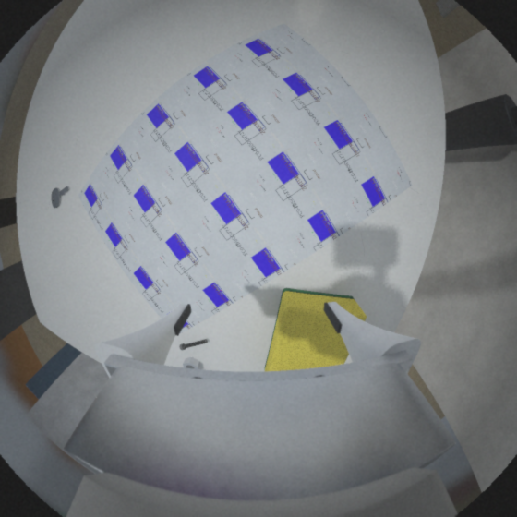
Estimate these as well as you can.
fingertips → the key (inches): 11.5
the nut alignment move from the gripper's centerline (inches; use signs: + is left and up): (3.1, -4.7)
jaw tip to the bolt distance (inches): 5.4
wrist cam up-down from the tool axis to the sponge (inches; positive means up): -1.6
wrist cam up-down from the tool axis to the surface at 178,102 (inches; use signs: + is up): 6.3
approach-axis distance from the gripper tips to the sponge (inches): 1.2
